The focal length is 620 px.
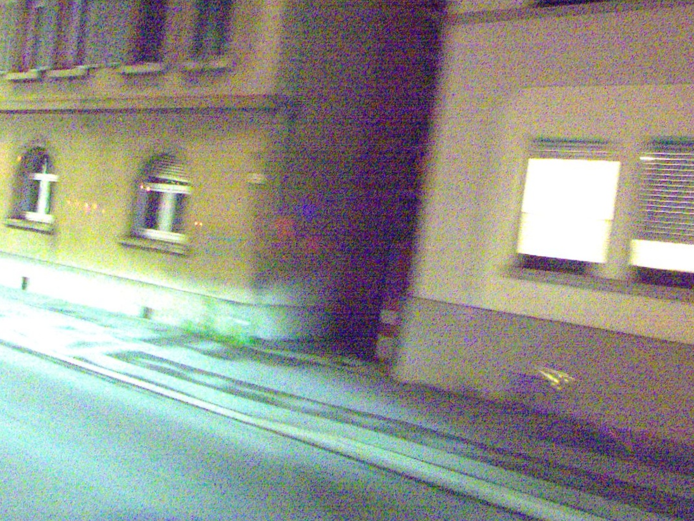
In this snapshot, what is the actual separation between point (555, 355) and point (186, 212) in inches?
289

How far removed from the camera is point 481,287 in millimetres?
7952

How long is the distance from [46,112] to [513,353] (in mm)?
11093

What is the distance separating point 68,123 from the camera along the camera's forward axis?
13093 mm

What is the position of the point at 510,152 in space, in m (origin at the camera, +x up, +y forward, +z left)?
(1.31, 7.85, -2.06)

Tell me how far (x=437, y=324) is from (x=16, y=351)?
5.44 meters

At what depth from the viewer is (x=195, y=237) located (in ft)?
35.8

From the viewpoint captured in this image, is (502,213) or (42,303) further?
(42,303)

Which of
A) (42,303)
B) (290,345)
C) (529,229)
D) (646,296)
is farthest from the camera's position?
(42,303)

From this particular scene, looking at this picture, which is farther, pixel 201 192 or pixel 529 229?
pixel 201 192

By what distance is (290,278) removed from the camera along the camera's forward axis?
11.0 meters

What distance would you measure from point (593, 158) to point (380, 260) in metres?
6.44

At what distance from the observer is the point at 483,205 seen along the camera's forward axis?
796cm

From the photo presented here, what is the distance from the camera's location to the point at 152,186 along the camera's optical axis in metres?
12.0

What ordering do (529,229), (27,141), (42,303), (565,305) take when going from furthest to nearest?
(27,141) → (42,303) → (529,229) → (565,305)

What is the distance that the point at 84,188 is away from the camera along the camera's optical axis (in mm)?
12706

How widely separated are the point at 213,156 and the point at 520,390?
635cm

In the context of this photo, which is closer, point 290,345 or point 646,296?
point 646,296

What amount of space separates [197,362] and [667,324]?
5.85 metres

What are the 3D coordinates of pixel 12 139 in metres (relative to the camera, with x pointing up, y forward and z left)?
(2.61, 14.30, 7.47)

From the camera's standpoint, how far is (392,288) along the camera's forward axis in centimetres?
1467

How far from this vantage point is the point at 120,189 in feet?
39.6

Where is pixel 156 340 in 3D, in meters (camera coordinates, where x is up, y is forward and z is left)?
(-1.19, 9.72, 2.94)
